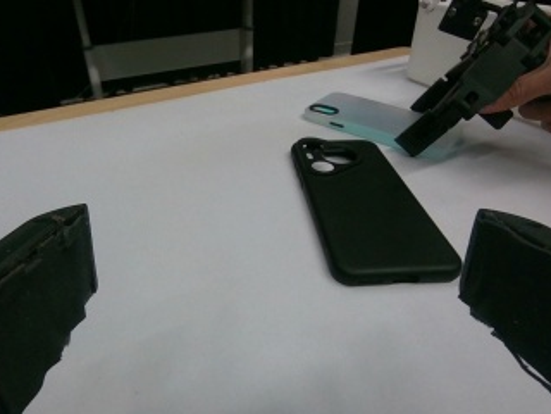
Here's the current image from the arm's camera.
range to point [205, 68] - 184.6 centimetres.
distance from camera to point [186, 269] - 21.8 centimetres.
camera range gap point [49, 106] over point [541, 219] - 121.8 centimetres.
